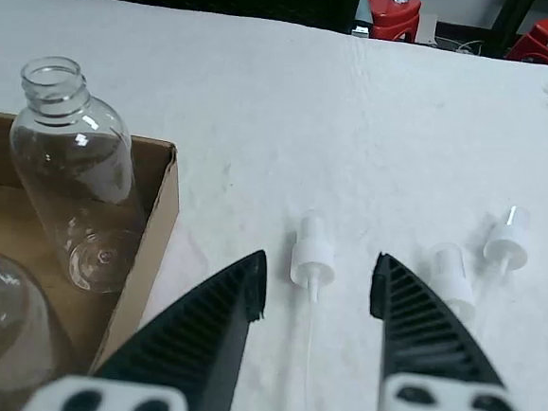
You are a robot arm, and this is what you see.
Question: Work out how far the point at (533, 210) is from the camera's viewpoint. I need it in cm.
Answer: 33.2 centimetres

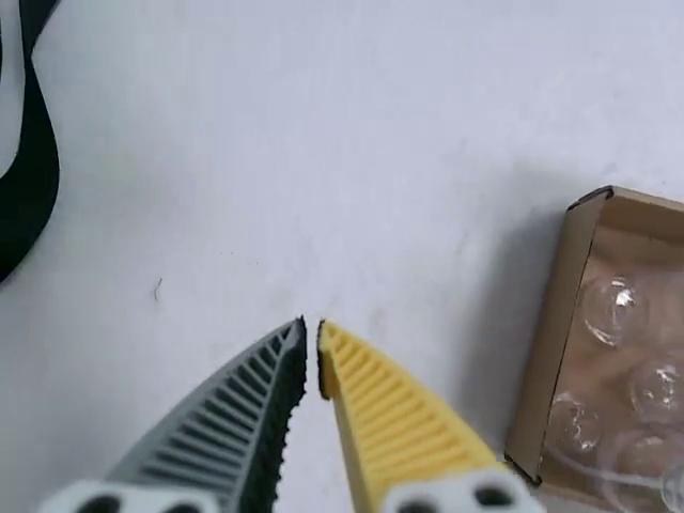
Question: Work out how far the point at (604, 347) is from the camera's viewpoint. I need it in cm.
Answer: 26.6 centimetres

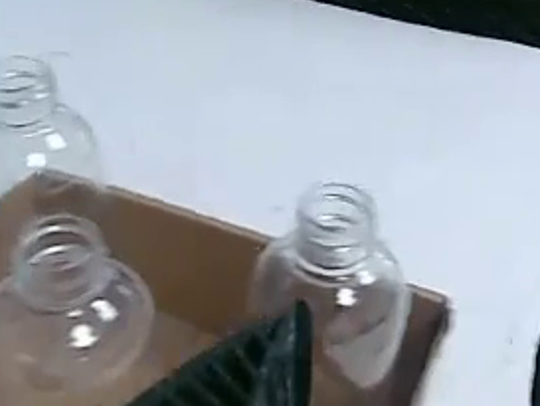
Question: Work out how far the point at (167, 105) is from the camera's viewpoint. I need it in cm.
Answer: 45.7 centimetres

